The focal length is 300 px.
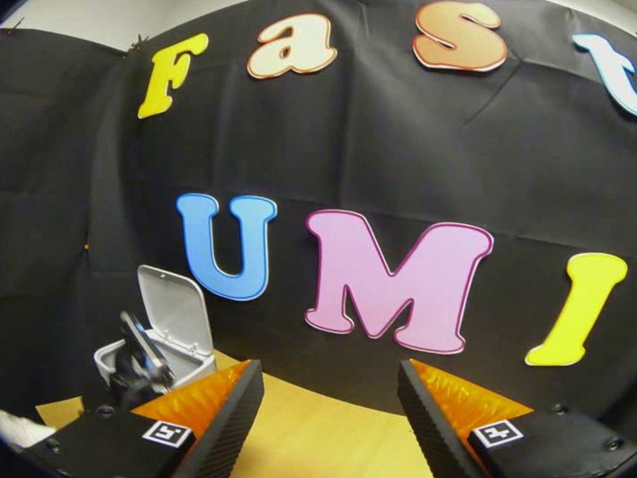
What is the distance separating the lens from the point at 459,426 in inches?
2.79

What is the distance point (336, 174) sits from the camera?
1.610ft

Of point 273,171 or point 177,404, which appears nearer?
point 177,404

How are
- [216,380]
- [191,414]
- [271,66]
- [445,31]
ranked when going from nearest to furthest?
[191,414] → [216,380] → [445,31] → [271,66]

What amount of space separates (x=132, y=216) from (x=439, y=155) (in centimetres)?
81.9

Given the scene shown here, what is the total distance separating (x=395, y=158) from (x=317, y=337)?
447 millimetres

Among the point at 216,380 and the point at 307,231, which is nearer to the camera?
the point at 216,380

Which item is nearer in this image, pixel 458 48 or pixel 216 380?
pixel 216 380

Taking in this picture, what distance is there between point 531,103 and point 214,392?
0.55 metres

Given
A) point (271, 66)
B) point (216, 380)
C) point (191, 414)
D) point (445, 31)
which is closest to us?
point (191, 414)

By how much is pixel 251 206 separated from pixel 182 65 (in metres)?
0.52

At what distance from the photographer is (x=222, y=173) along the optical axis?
0.60 m

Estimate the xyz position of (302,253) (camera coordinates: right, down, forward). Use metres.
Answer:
(-0.031, 0.032, 0.560)

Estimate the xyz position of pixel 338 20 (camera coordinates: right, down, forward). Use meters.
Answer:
(0.033, -0.502, 0.421)

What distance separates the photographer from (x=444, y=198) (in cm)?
41.9

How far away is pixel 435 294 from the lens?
0.46 m

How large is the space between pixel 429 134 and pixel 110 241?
87.8 centimetres

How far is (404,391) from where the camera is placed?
121 millimetres

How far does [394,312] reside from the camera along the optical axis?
504mm

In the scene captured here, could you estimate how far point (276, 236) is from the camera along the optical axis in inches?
22.78

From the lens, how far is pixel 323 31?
0.44 m

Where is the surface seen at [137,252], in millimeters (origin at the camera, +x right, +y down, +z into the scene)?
(-542, 46, 737)

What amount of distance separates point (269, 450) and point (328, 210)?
598 millimetres
